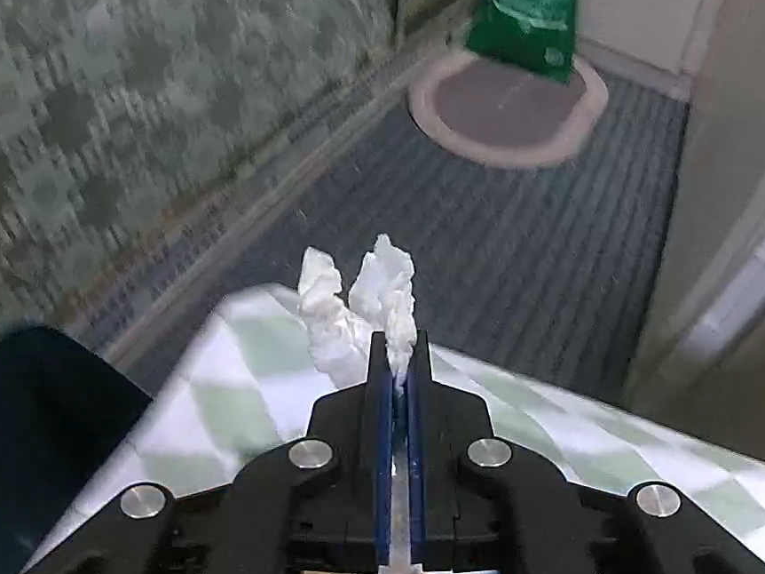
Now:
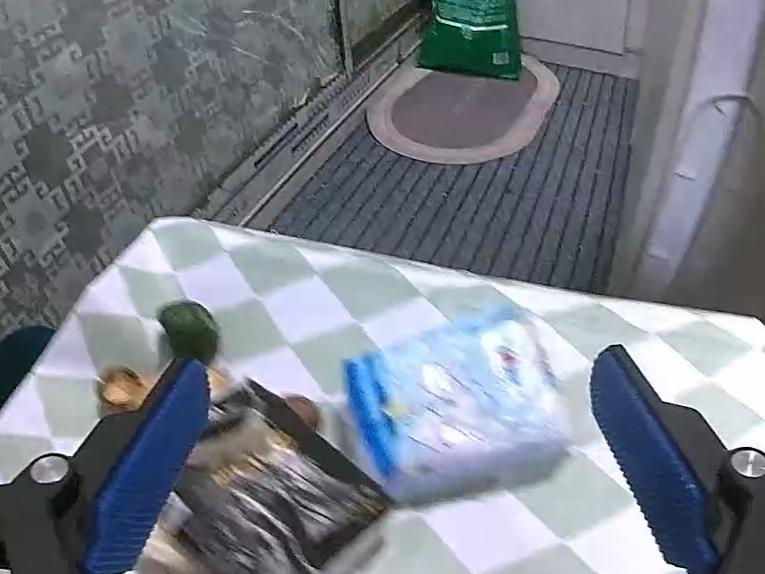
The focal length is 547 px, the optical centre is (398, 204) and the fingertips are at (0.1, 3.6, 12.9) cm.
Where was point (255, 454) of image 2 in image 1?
out of view
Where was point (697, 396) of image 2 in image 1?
out of view
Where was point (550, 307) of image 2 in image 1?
[695, 484]
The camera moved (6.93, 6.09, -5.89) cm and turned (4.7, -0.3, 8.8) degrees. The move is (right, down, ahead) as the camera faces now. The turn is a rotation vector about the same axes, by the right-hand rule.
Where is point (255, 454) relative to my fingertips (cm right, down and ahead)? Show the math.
Same point in image 1: out of view, so can't triangulate
Depth by eye ≈ 15.4 cm
Right of the camera ≈ -4.5 cm
Down from the camera ≈ 7.8 cm
From the fingertips = (right, down, depth) - fingertips = (-4.5, 7.8, 15.4) - (0.1, 3.6, 12.9) = (-4.6, 4.2, 2.5) cm
Would closing now pinch that exact spot? no
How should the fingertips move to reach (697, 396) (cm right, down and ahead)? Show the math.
Same point in image 1: out of view, so can't triangulate
Depth by eye ≈ 17.9 cm
Right of the camera ≈ 11.6 cm
Down from the camera ≈ 7.4 cm
From the fingertips = (right, down, depth) - fingertips = (11.6, 7.4, 17.9) - (0.1, 3.6, 12.9) = (11.5, 3.8, 5.0) cm
Would closing now pinch that exact spot? no
